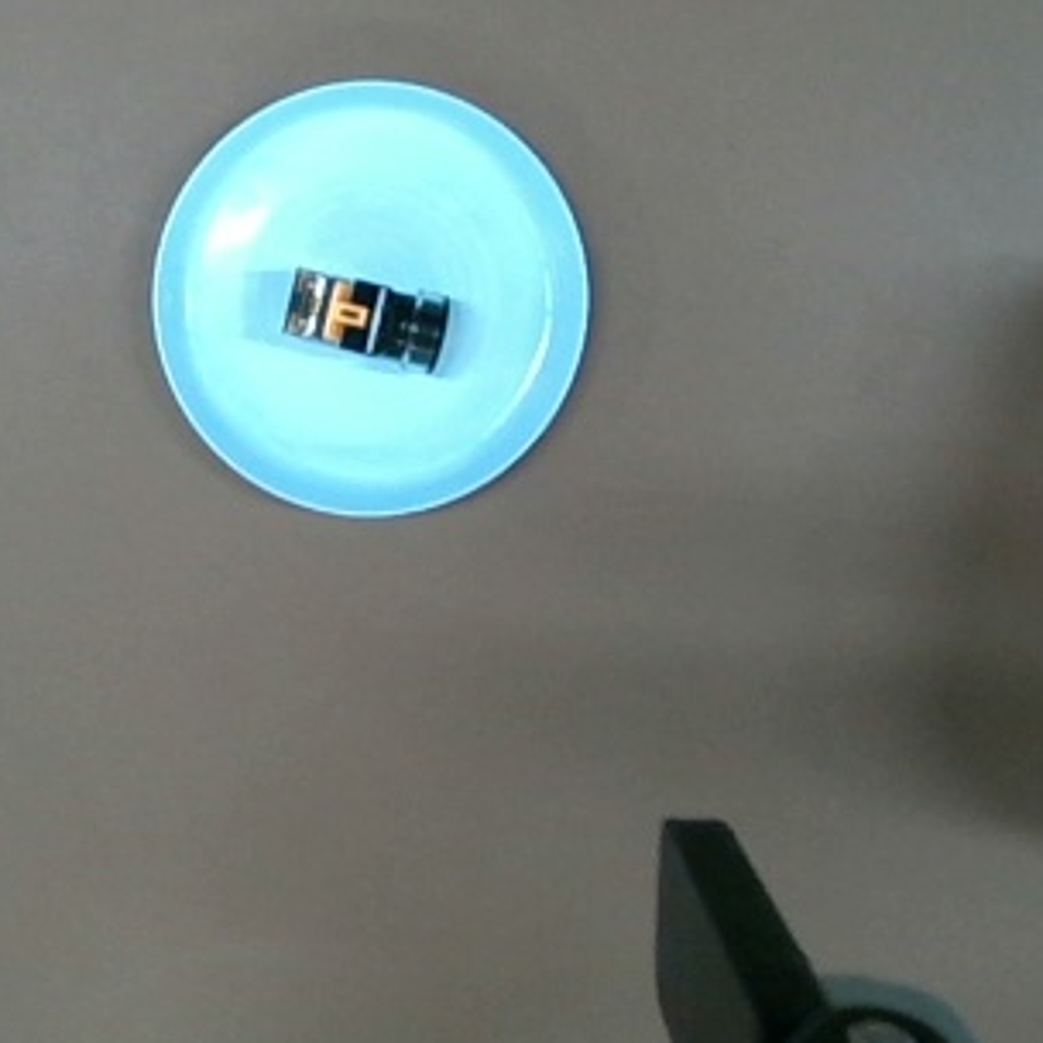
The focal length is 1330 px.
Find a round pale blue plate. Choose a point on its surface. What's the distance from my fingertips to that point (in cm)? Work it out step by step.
Where the fingertips would meet: pixel (267, 891), depth ≈ 16.4 cm
Round pale blue plate: pixel (382, 183), depth ≈ 57.9 cm
Ahead = object depth − fingertip depth = 57.9 − 16.4 = 41.5 cm
Right of the fingertips ≈ 2.4 cm
Down from the fingertips ≈ -15.1 cm
Distance = √(ahead² + right² + down²) = √(41.5² + 2.4² + (-15.1)²) = 44.2 cm
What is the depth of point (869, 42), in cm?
57.6
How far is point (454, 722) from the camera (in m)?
0.59
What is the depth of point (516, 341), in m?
0.58
